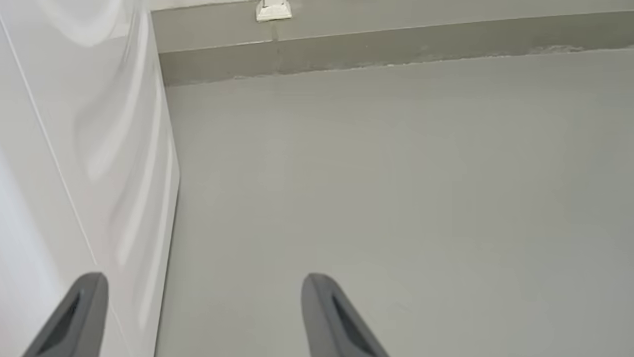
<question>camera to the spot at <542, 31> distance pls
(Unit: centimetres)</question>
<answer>99.7</answer>
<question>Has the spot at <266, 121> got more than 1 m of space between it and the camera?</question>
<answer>No.</answer>
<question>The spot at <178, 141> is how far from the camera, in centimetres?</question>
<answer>78.0</answer>
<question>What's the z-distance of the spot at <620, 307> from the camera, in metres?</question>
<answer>0.563</answer>
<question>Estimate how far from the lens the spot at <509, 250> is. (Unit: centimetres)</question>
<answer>62.1</answer>
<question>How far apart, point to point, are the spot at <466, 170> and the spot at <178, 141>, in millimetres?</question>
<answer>425</answer>
